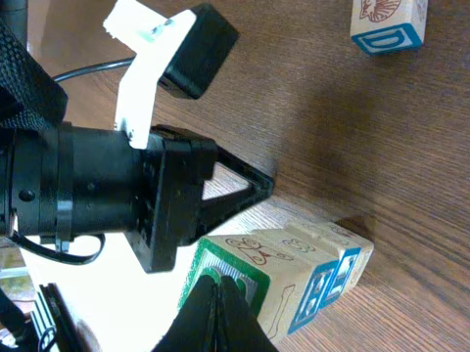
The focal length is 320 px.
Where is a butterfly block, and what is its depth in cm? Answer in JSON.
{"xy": [389, 21], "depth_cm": 16.0}
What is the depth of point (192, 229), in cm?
15.6
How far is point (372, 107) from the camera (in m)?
0.190
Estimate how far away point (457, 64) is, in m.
0.162
